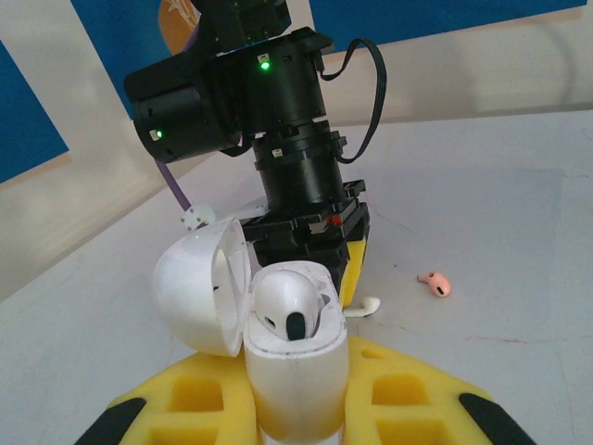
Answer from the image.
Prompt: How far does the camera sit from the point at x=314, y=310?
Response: 7.2 centimeters

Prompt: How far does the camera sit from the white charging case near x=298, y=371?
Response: 6.4 centimeters

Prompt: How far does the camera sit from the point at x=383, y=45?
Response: 65.2 centimeters

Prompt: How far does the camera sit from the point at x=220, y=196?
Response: 59.1 centimeters

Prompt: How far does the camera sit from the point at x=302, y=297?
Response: 7.1 centimeters

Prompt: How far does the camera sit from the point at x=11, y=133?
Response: 51.0 centimeters

